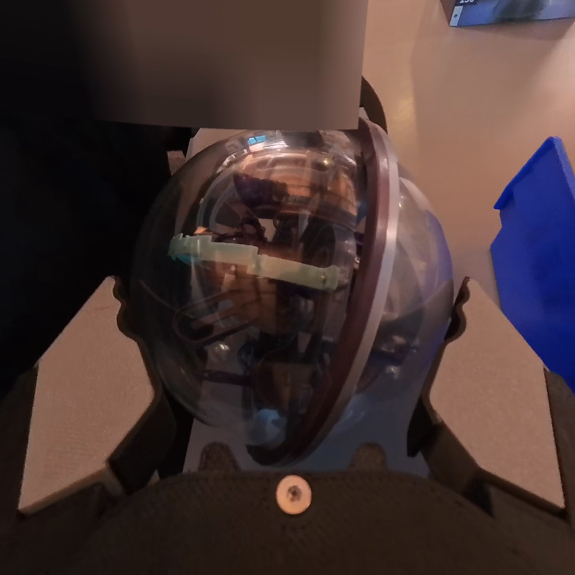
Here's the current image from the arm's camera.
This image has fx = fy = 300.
camera distance point (565, 146) minus point (152, 455): 235 mm.
straight-line distance the tan table at pixel (474, 109) to the maze ball at pixel (264, 301): 393 mm.
point (522, 230) ↔ point (6, 450) distance: 271 mm.
